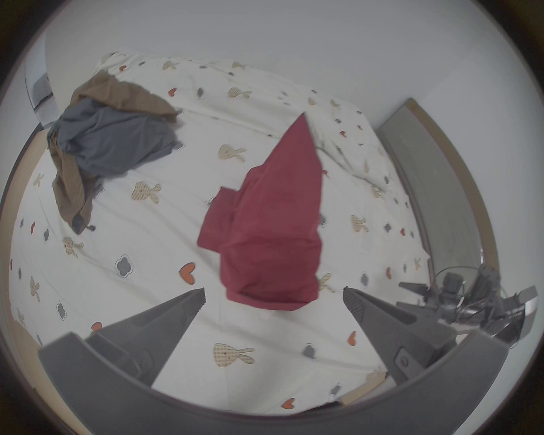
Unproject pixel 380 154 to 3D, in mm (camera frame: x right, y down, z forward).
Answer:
(551, -324, 601)

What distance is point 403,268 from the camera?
0.46m

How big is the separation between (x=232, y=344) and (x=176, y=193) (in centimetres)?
34.9

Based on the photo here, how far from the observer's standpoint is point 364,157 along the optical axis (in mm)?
518

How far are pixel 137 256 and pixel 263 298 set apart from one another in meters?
0.27

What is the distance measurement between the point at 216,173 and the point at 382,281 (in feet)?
2.01

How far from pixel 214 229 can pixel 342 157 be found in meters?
0.52

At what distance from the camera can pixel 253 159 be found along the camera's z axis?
1.368 ft

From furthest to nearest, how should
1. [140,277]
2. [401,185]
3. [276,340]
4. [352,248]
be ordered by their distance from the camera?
[401,185] > [352,248] > [276,340] > [140,277]

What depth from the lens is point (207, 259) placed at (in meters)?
0.28

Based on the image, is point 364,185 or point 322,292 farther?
point 364,185

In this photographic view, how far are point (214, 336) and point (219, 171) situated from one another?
1.247 feet

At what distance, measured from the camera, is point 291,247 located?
0.863 feet

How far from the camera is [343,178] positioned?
51.3 centimetres

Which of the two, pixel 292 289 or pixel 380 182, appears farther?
pixel 380 182

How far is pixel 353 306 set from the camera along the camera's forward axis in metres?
0.08

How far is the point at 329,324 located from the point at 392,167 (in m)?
1.01

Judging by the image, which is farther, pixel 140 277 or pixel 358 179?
pixel 358 179

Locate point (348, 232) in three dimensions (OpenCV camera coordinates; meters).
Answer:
(0.238, 0.043, 0.426)

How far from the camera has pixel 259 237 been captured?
0.773 feet

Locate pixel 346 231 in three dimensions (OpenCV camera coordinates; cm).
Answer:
(23.2, 4.1, 42.5)

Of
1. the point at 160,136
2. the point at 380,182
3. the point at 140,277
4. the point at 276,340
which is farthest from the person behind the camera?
the point at 380,182

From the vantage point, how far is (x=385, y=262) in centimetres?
43.6
